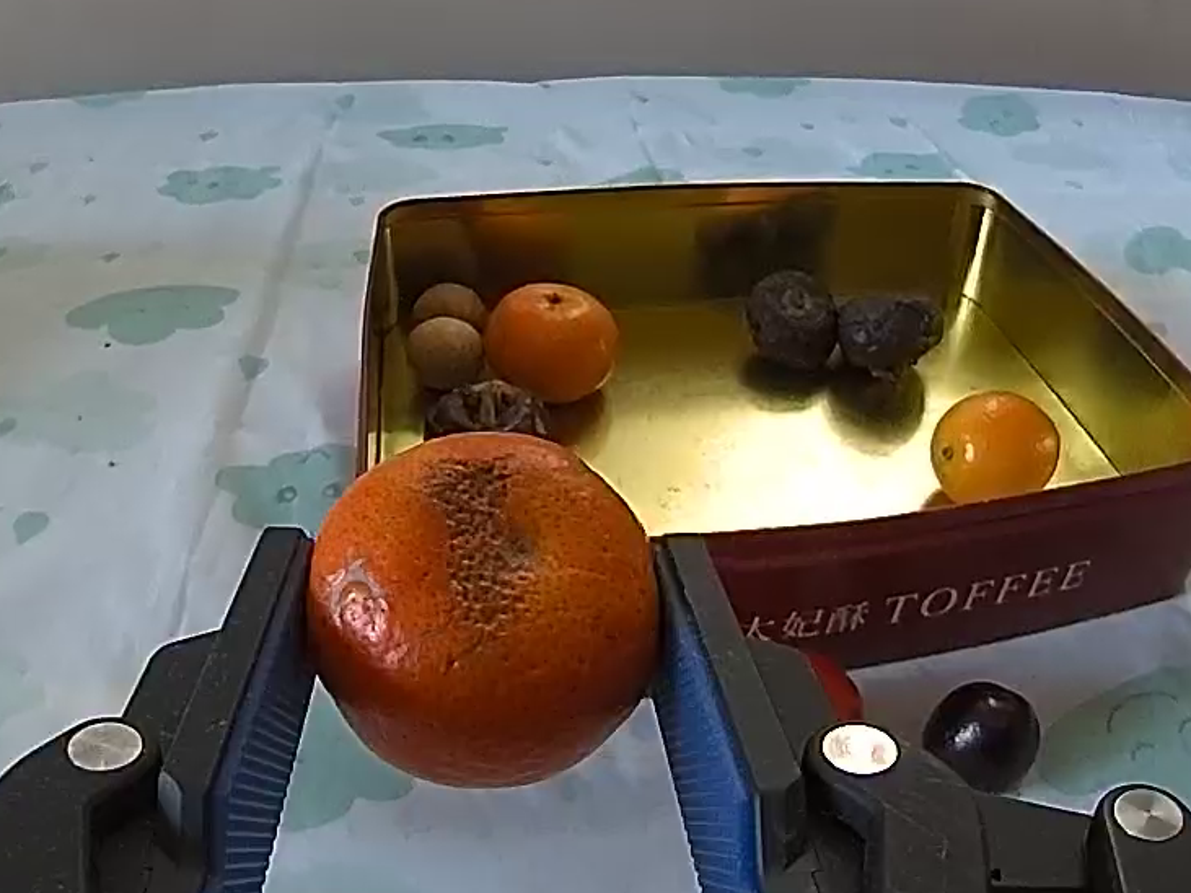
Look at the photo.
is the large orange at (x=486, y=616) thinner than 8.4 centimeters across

yes

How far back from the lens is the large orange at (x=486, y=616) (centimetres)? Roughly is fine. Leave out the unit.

10

